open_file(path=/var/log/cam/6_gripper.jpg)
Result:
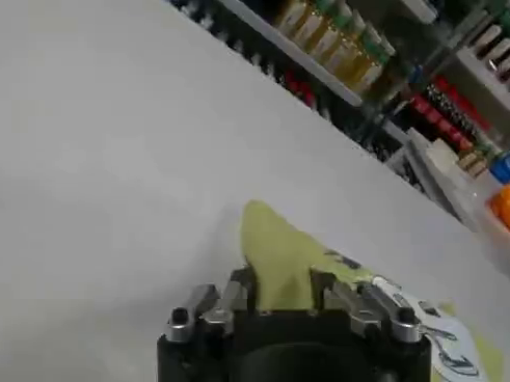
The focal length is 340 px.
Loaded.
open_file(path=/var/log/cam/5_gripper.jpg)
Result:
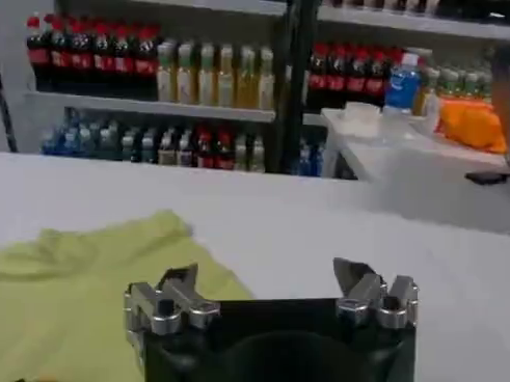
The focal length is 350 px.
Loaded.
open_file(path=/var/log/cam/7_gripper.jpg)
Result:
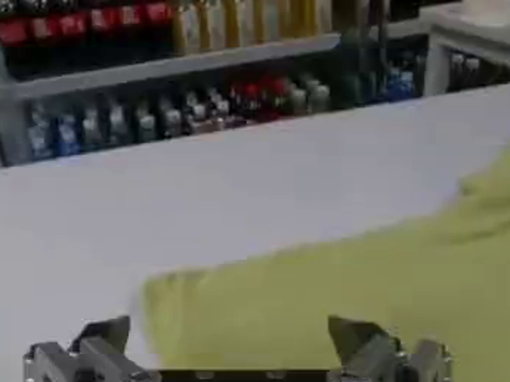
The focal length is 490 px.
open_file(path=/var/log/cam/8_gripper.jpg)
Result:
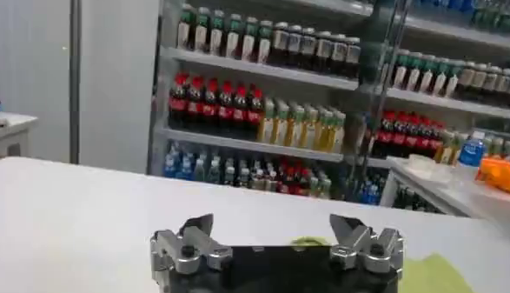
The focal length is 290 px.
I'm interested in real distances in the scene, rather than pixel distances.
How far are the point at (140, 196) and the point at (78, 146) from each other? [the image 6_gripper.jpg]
~0.049m
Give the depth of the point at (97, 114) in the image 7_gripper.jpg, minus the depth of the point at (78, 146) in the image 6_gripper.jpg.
1.108m
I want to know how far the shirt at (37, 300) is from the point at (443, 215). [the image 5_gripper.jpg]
~0.532m
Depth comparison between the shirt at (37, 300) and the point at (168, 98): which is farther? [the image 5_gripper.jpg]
the point at (168, 98)
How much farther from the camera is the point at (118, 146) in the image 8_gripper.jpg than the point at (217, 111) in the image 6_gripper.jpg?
1.543m
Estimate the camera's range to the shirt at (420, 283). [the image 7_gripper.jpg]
~0.344m
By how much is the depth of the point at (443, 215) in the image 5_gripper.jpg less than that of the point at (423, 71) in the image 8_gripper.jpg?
0.908m
